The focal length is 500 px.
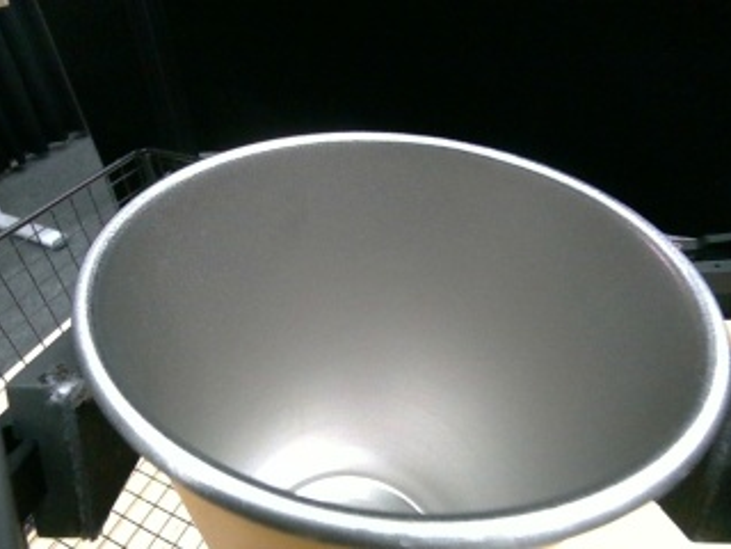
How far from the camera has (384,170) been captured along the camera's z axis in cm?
10.7

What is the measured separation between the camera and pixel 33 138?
2.117 meters

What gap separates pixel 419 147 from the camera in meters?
0.105

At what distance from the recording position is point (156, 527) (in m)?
0.279

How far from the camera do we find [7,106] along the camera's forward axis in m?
1.973

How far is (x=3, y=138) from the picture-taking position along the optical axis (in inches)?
78.32

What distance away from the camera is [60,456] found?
0.206ft

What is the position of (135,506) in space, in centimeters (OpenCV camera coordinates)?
(-13.9, 14.1, 28.8)

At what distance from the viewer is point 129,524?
0.280m

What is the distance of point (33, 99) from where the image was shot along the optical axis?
6.863ft
